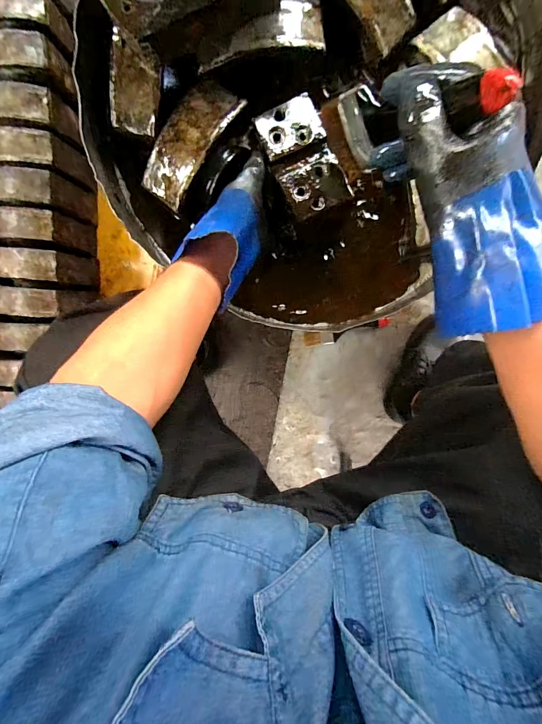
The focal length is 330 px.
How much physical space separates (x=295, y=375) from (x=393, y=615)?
0.643 meters

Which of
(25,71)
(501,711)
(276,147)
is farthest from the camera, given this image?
(25,71)

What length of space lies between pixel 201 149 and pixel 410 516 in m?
0.510

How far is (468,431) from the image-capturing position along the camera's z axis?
0.399 metres

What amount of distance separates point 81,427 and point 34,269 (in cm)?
64.6

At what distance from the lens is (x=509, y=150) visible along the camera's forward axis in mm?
225

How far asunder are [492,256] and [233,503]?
0.285 metres

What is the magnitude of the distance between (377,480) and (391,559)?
0.842ft

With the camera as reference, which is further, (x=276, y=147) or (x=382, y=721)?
(x=276, y=147)

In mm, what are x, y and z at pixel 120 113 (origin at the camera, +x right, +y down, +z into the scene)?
(-191, -314, 413)

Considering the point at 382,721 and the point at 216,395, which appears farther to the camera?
the point at 216,395

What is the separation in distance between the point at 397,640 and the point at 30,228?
87.9 cm

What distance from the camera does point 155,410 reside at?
11.83 inches

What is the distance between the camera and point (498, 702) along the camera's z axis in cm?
18.1

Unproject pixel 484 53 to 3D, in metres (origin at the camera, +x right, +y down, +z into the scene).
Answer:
(0.240, -0.346, 0.367)

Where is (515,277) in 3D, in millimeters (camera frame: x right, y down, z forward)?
(173, -60, 231)

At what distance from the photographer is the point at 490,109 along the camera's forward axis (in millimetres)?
212

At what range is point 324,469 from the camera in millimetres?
877

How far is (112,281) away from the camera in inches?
35.80

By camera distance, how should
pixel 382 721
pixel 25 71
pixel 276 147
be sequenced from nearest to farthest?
pixel 382 721, pixel 276 147, pixel 25 71

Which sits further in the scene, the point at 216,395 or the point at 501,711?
the point at 216,395

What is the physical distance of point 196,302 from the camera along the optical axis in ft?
1.109

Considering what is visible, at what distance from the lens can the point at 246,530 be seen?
255 millimetres
